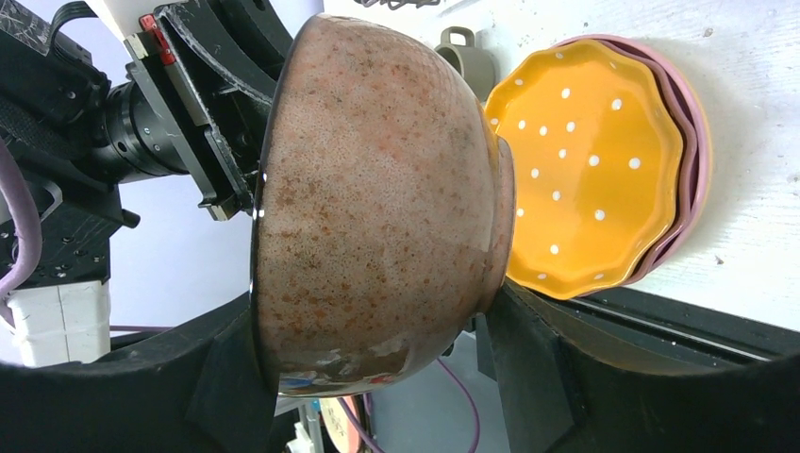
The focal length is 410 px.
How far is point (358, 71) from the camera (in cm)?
10.3
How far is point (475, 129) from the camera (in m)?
0.115
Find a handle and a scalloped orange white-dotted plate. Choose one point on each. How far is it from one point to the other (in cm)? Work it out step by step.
Handle: at (454, 30), depth ≈ 42.5 cm
Scalloped orange white-dotted plate: at (575, 110), depth ≈ 31.2 cm
Difference across the image ≈ 13.9 cm
Depth difference = 42.5 − 31.2 = 11.3 cm
Straight-line distance = √(difference across the image² + depth difference²) = √(13.9² + 11.3²) = 17.9 cm
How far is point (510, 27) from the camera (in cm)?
40.4
